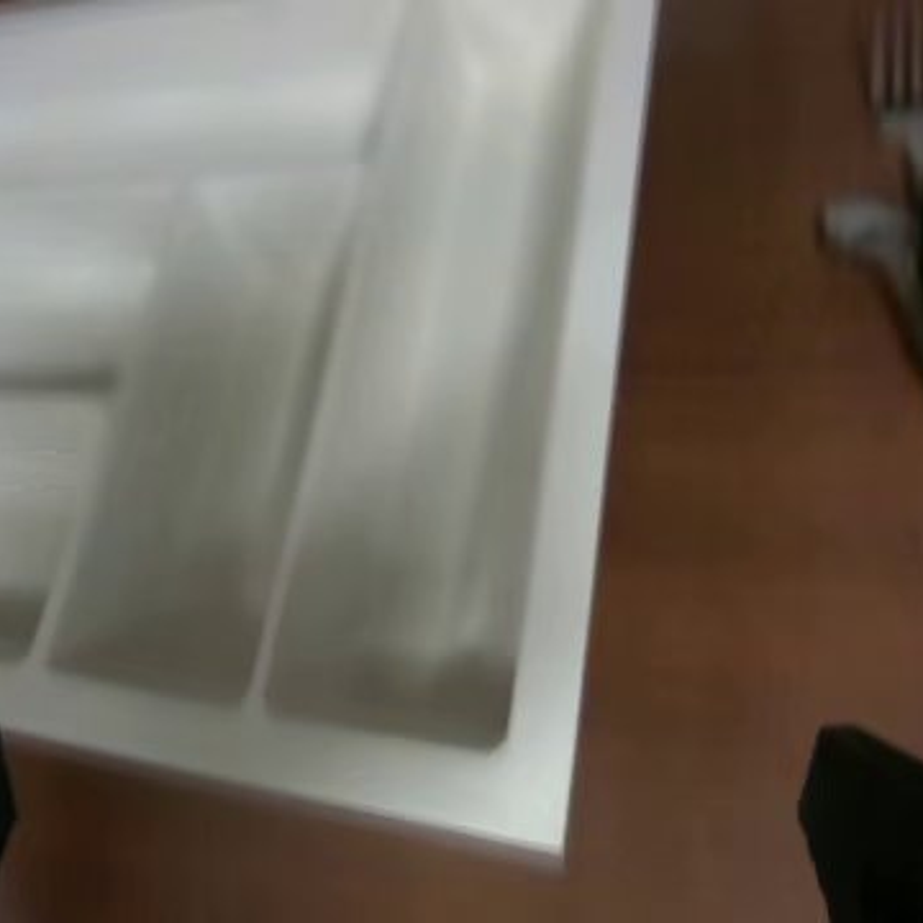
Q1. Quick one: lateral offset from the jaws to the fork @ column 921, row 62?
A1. Estimate: 7.7 in right.

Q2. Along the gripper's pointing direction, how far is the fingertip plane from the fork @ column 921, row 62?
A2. Close to 10.8 in.

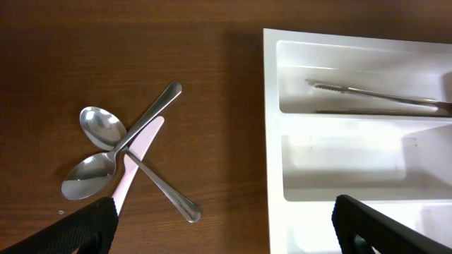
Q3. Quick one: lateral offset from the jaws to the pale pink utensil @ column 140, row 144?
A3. Estimate: 4.3 in left.

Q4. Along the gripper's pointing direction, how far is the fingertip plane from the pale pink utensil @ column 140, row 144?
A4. Close to 7.1 in.

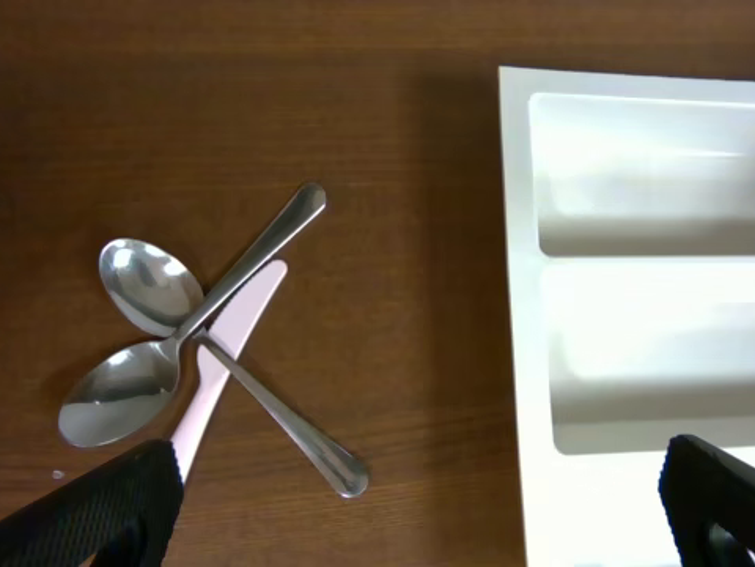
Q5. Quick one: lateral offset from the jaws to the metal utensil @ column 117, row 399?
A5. Estimate: 6.3 in left.

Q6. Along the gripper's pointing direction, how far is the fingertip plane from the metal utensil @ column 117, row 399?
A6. Close to 5.5 in.

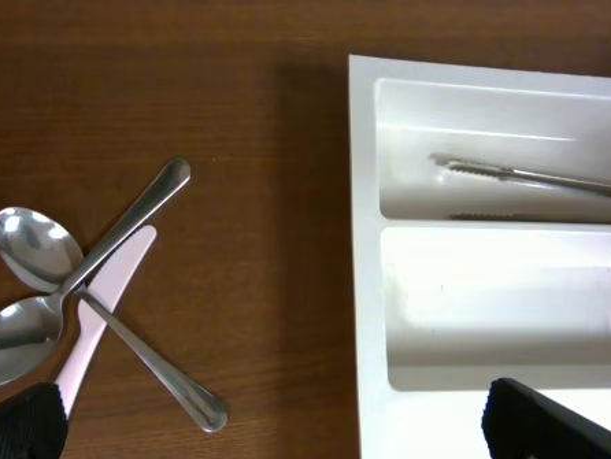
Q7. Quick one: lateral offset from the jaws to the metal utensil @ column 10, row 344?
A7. Estimate: 6.3 in left.

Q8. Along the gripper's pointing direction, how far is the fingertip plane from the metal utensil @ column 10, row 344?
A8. Close to 5.6 in.

